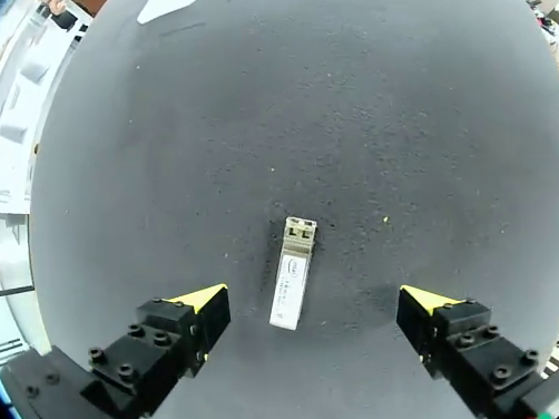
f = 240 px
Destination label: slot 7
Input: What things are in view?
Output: A small silver module with a white label, a dark grey surface, and two black gripper fingers with yellow parts are in view.
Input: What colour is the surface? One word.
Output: Grey
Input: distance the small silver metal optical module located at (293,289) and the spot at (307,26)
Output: 6.2in
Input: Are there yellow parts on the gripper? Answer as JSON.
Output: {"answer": "yes"}
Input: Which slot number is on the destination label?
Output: The destination label says slot 7.
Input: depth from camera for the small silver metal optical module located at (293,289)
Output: 4.2in
